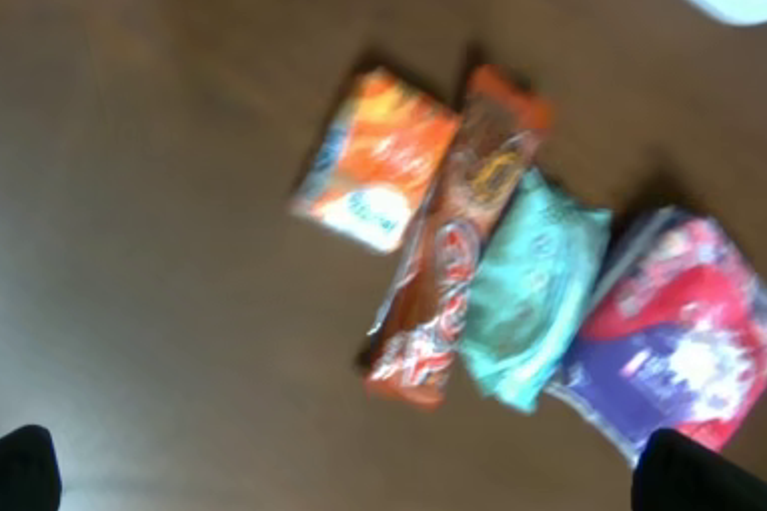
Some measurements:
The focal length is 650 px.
Sideways, where's the packet at pixel (415, 331) compared to the fingertips?
Answer: That's 38 mm to the right.
Along the gripper's pointing direction, how far is the fingertip plane from the packet at pixel (415, 331)?
Answer: Something like 210 mm.
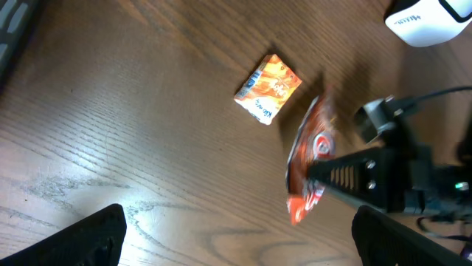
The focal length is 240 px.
Sideways, where's the white barcode scanner compared to the fingertips?
Answer: That's 254 mm to the right.
Along the gripper's pointing direction, how far is the fingertip plane from the packet at pixel (264, 93)?
Answer: Something like 214 mm.
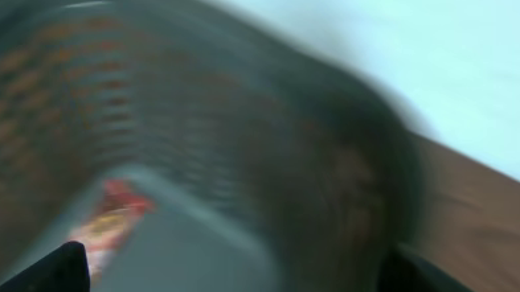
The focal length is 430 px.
Sideways, where's the grey basket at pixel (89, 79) compared to the fingertips?
Answer: That's 128 mm to the left.
Along the gripper's pointing direction, how far is the fingertip plane from the grey basket?
Answer: Something like 289 mm.
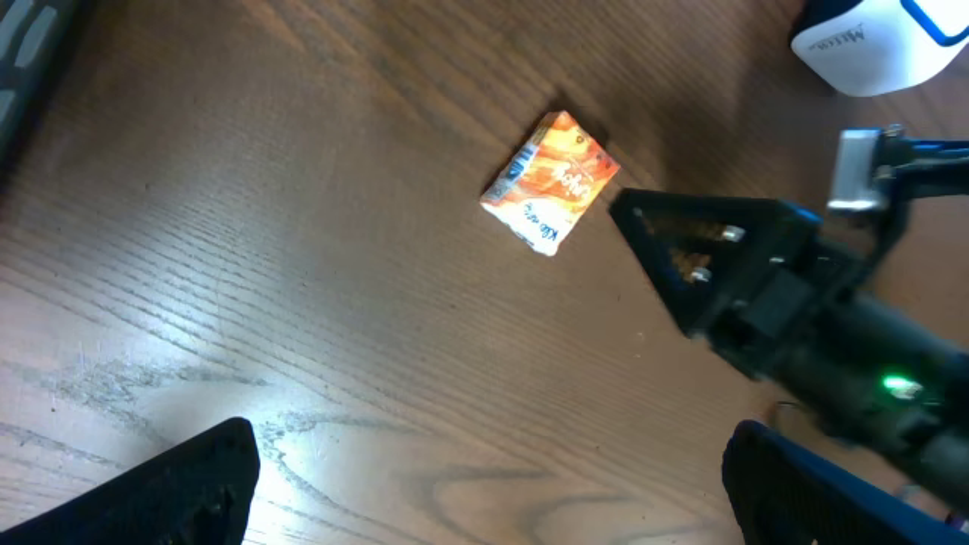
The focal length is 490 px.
Sideways, where's the white barcode scanner compared to the fingertips?
Answer: That's 255 mm to the right.
Along the gripper's pointing direction, how far is the fingertip plane from the white barcode scanner?
Answer: Something like 283 mm.
